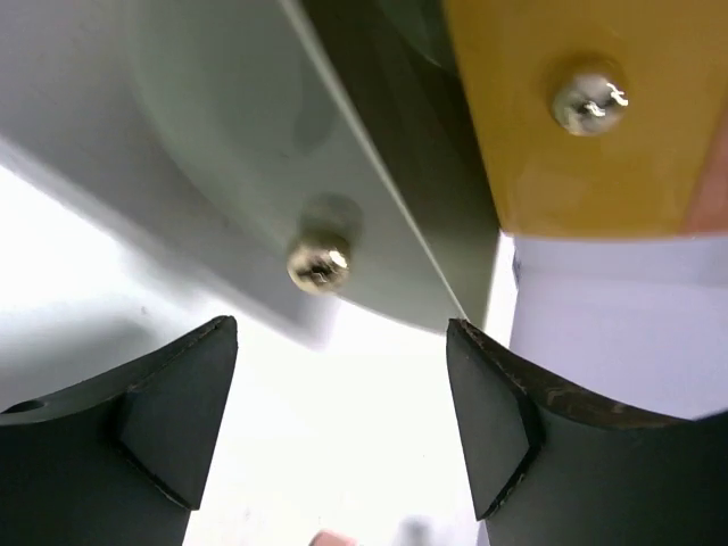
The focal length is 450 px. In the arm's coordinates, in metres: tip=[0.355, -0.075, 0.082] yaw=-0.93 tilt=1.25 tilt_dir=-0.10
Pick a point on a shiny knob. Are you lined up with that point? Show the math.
Shiny knob: at (587, 107)
Where the gripper would land, going straight down: (189, 310)
Offset right in the picture ~ 0.030 m
Offset up in the picture ~ 0.070 m
Picture right, in the arm's axes = (cos(yaw), sin(yaw)) = (cos(-0.93), sin(-0.93)) = (0.598, -0.802)
Picture up, in the arm's axes = (-sin(yaw), cos(yaw)) = (0.802, 0.598)
Move = offset right * picture right + offset up * picture up = 0.030 * (0.598, -0.802) + 0.070 * (0.802, 0.598) = (0.074, 0.018) m
Goal = tip + move = (0.355, -0.075) + (0.074, 0.018) = (0.429, -0.057) m
Length of the move = sqrt(0.074**2 + 0.018**2) = 0.076 m
Lined up (within 0.02 m)? 0.076 >= 0.02, so no
